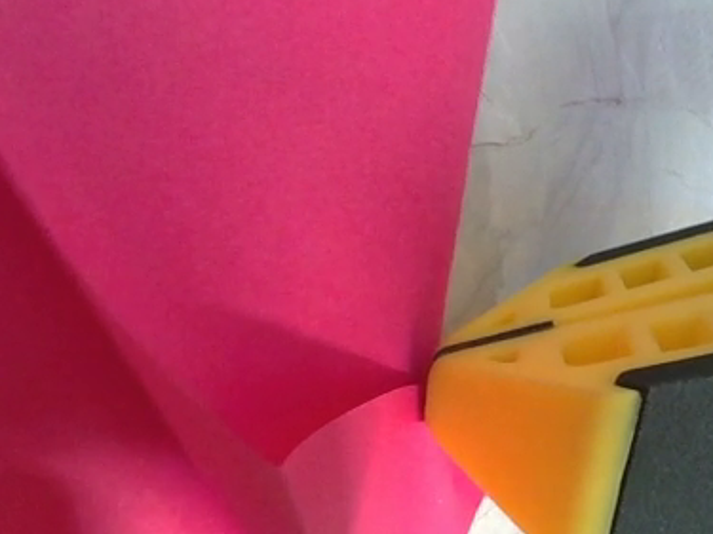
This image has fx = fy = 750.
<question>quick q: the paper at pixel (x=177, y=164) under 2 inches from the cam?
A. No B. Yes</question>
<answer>A</answer>
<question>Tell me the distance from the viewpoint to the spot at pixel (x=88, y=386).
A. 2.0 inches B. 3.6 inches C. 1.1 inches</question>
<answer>B</answer>
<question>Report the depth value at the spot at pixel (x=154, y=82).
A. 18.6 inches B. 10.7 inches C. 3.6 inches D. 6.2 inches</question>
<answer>C</answer>
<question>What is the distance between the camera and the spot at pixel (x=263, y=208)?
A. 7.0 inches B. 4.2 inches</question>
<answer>B</answer>
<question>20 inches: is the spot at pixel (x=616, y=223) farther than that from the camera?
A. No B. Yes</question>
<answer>A</answer>
